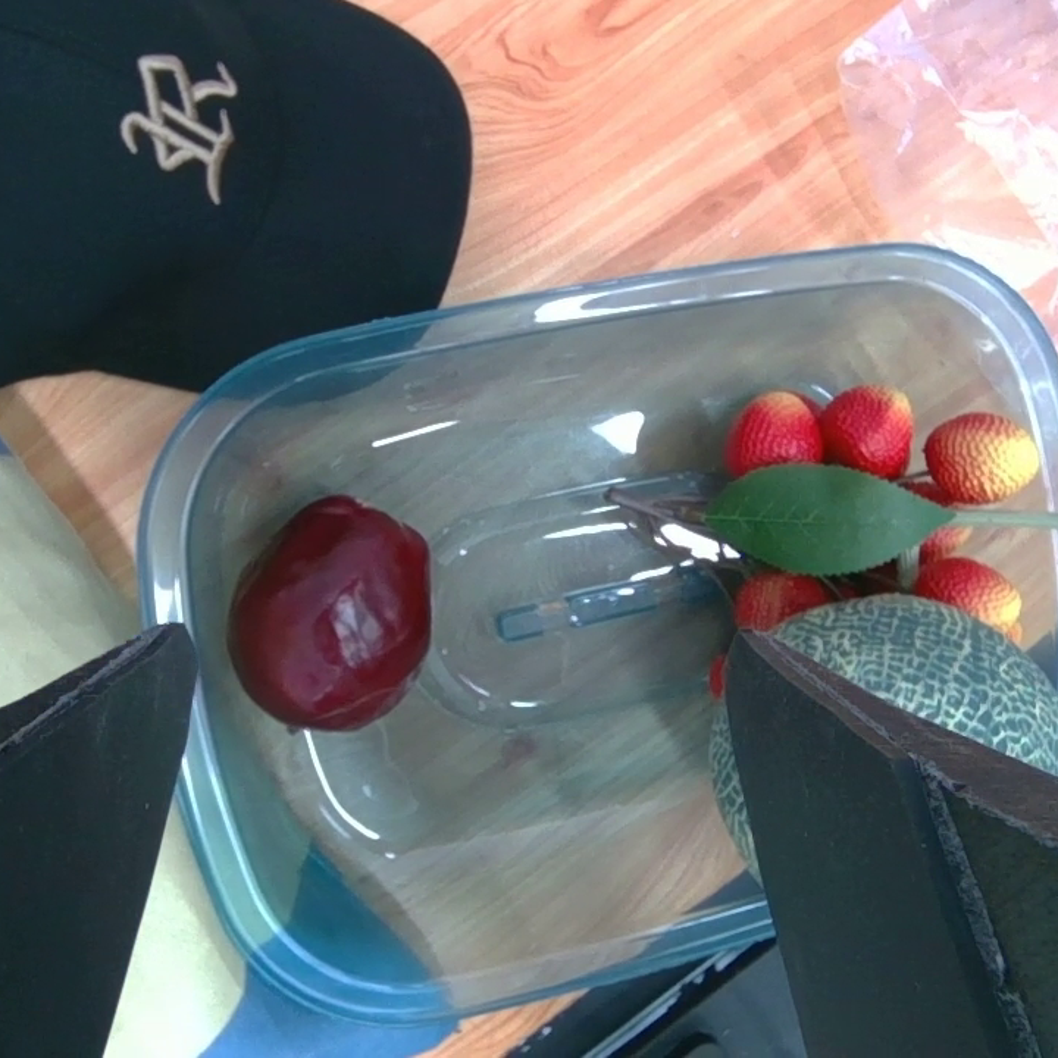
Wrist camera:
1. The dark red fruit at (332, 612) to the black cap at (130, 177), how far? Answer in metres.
About 0.159 metres apart.
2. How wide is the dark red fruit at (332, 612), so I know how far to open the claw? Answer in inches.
I'd say 2.8 inches.
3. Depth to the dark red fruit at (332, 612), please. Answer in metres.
It's 0.339 metres away.
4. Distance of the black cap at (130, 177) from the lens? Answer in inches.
Approximately 12.1 inches.
